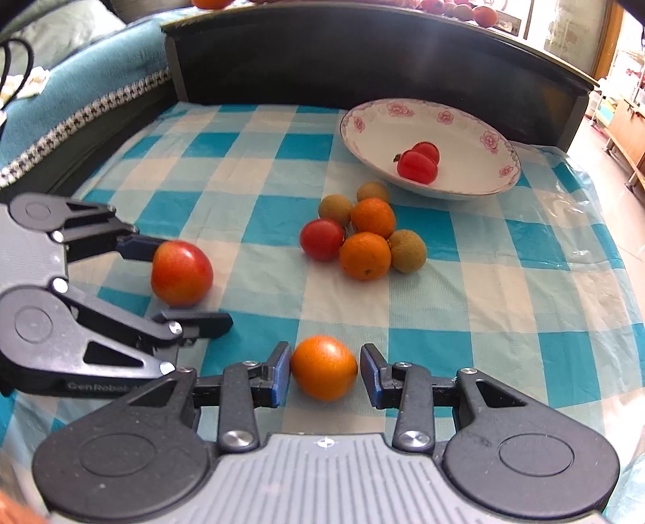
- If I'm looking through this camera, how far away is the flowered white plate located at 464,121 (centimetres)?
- 28.8cm.
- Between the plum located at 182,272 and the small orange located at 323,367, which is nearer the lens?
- The small orange.
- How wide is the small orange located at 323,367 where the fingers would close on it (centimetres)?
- 3.1cm.
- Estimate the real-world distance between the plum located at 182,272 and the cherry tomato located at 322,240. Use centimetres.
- 9.3cm.
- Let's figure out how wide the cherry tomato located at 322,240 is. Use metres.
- 0.031m.
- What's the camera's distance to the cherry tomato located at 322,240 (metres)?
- 0.199m.
